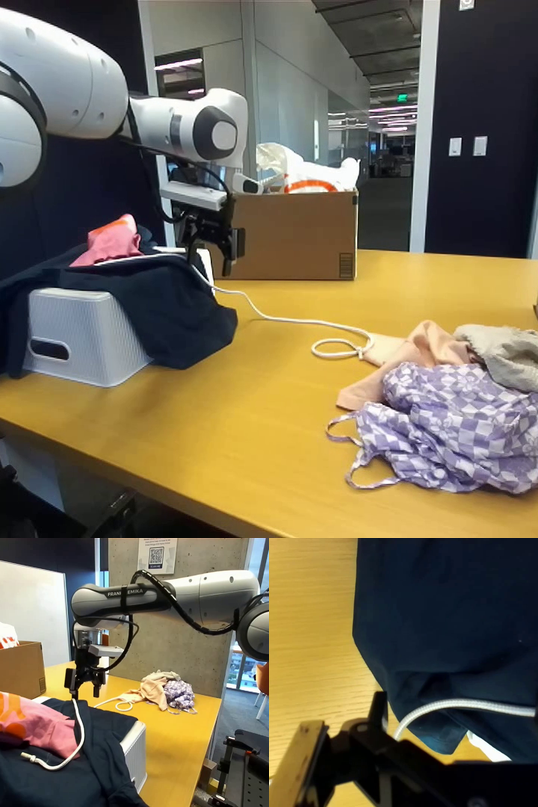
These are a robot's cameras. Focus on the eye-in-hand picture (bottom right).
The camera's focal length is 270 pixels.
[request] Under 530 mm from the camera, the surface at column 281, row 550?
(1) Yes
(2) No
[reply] 1
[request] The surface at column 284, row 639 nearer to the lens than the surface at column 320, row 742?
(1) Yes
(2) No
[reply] 2
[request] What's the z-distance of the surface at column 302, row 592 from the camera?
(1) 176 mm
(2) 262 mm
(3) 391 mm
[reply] 2
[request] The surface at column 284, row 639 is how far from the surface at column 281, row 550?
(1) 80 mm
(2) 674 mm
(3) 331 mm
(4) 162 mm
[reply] 1
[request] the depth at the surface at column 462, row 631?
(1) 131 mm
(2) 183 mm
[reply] 2
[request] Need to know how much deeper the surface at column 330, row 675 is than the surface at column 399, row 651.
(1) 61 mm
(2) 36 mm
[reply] 1
